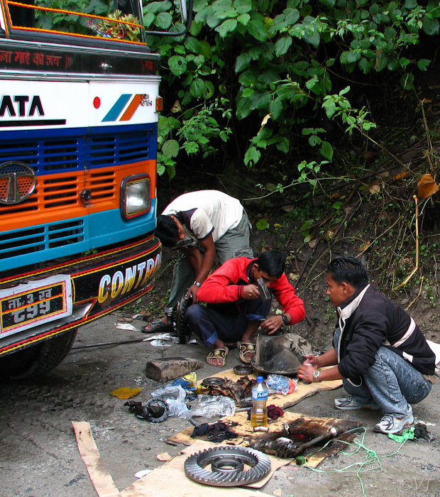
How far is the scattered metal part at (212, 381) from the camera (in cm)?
399.0
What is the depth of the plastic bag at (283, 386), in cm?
399.4
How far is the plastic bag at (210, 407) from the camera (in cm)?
368.2
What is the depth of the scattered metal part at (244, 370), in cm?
427.7
